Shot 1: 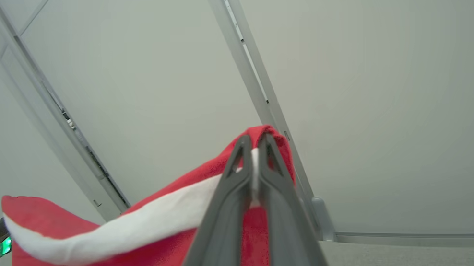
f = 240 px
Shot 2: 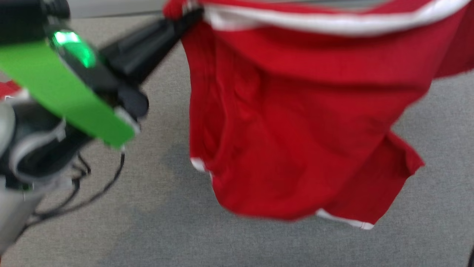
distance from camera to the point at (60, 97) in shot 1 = 1195 mm
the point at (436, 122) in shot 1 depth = 539 mm
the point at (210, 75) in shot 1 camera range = 762 mm
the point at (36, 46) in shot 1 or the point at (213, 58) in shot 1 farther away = the point at (36, 46) in shot 1
